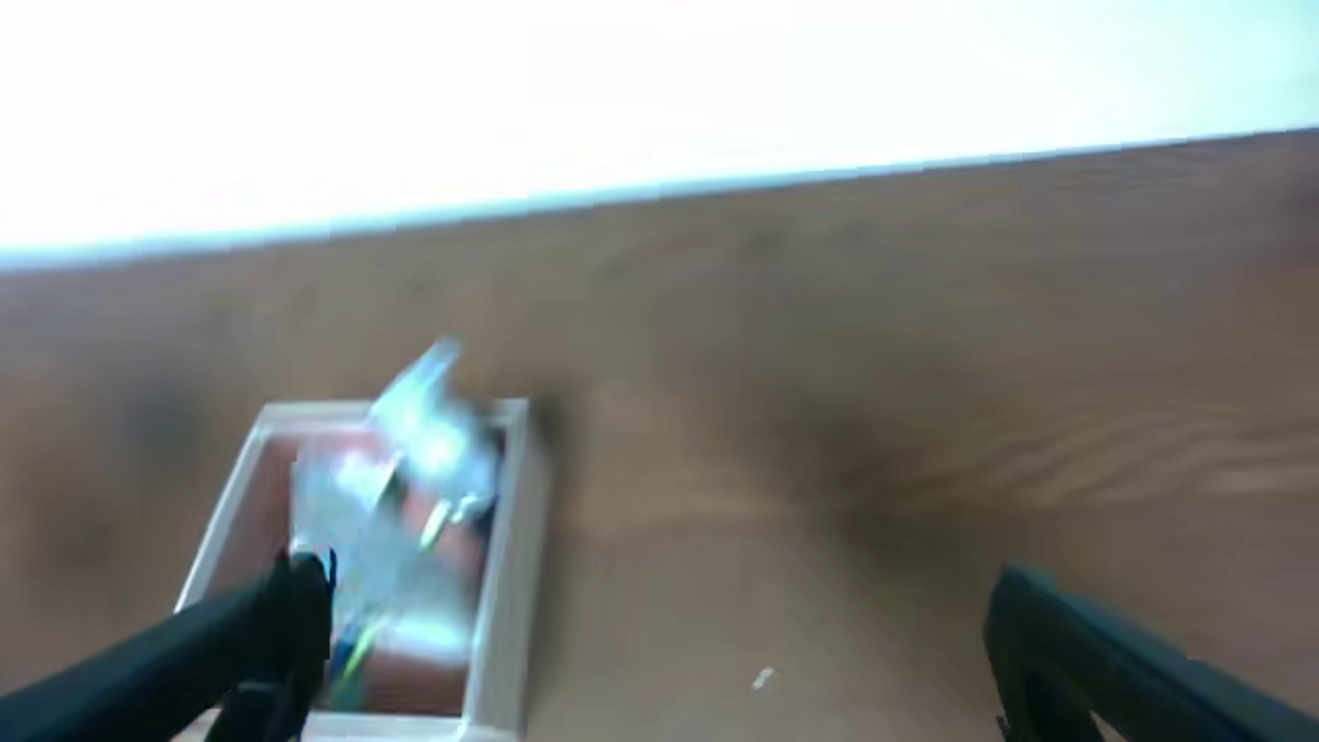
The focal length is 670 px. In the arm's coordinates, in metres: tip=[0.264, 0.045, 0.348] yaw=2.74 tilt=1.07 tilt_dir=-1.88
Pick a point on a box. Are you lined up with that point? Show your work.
Box: pixel (516, 557)
Spot straight below the gripper: below the picture
Error right in the picture ≈ -0.134 m
Error up in the picture ≈ 0.123 m
Picture right, in the arm's axes = (cos(yaw), sin(yaw)) = (cos(2.74), sin(2.74)) = (-0.920, 0.391)
Picture up, in the arm's axes = (-sin(yaw), cos(yaw)) = (-0.391, -0.920)
Move = error right · picture right + error up · picture up = -0.134 · (-0.920, 0.391) + 0.123 · (-0.391, -0.920) = (0.075, -0.166) m
Goal = tip + move = (0.264, 0.045) + (0.075, -0.166) = (0.339, -0.121) m
Distance to move = √(0.075² + (-0.166)²) = 0.182 m
Lined up (within 0.02 m)? 0.182 ≥ 0.02, so no
